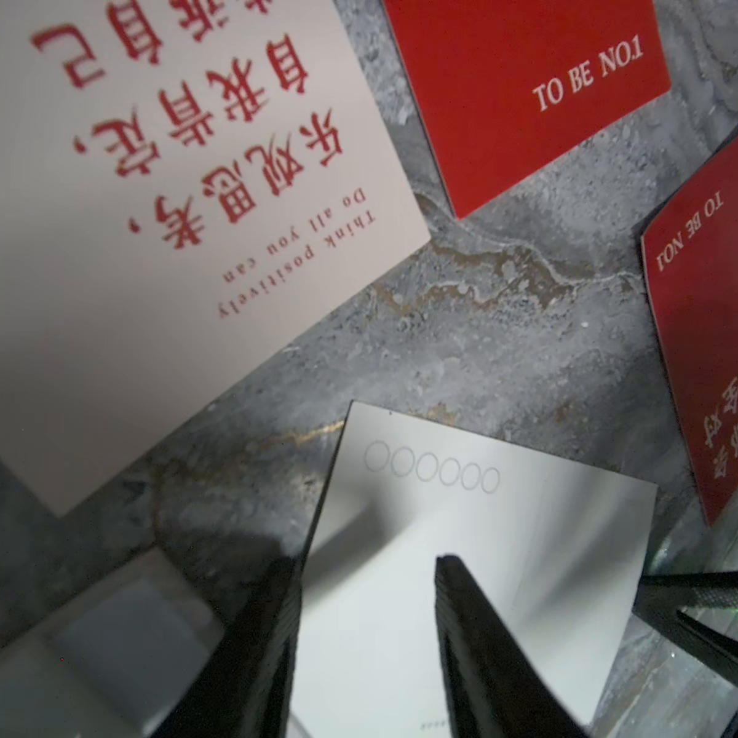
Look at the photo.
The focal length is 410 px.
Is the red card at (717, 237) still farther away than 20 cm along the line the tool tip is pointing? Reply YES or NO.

NO

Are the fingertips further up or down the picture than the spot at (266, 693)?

up

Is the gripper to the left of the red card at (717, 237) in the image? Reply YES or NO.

YES

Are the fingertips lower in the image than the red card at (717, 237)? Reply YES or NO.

YES

